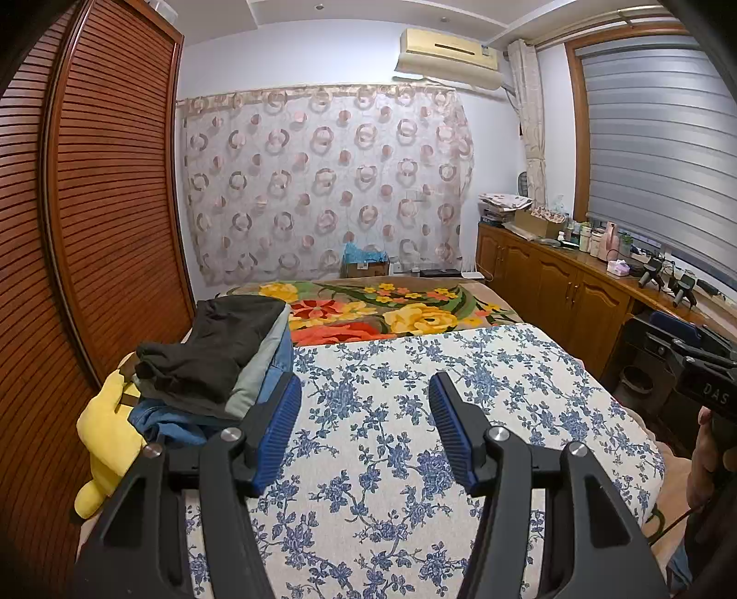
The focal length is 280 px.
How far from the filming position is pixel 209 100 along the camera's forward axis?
57.22 inches

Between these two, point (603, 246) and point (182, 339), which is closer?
point (182, 339)

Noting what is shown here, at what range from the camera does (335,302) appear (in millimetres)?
1324

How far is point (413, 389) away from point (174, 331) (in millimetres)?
1082

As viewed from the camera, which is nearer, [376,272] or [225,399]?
[225,399]

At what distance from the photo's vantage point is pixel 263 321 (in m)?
0.38

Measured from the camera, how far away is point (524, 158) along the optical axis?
6.613 ft

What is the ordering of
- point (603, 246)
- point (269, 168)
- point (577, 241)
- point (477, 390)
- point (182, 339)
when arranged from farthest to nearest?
1. point (269, 168)
2. point (577, 241)
3. point (603, 246)
4. point (182, 339)
5. point (477, 390)

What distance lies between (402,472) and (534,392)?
0.25m

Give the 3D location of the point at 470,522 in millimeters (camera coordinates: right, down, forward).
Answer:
(104, 217, 210)

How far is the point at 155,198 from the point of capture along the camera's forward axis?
0.83 m

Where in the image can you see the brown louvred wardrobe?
[106,208]

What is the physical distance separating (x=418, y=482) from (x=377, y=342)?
286mm

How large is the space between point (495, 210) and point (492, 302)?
1.05 metres

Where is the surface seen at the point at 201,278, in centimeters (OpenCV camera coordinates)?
(-134.7, -23.1, 203.2)

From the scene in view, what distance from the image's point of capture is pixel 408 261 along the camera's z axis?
2.25 m

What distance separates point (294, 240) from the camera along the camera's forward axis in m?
2.06

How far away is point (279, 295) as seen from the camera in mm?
1354

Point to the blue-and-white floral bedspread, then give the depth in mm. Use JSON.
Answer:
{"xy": [392, 461], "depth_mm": 290}
